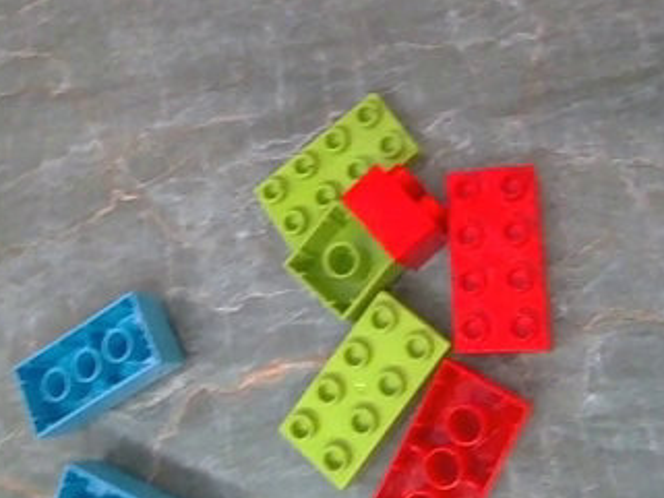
from the fingertips, is the loose red brick @ <499, 257> under 45 cm away
=> Yes.
Tell me the gap between the fingertips and the small lime square @ <340, 263>. Give it in cm. Just the number.
=> 21.1
Tell me the gap between the fingertips and the long lime brick @ <336, 170>. Give it in cm. Just the number.
=> 22.8
How far ahead of your fingertips is the small red cube @ <394, 213>, counting only the way the gripper faces? Give it in cm. Just the number.
=> 17.8
Is the small red cube @ <394, 213> left or right of the robot hand?
=> right
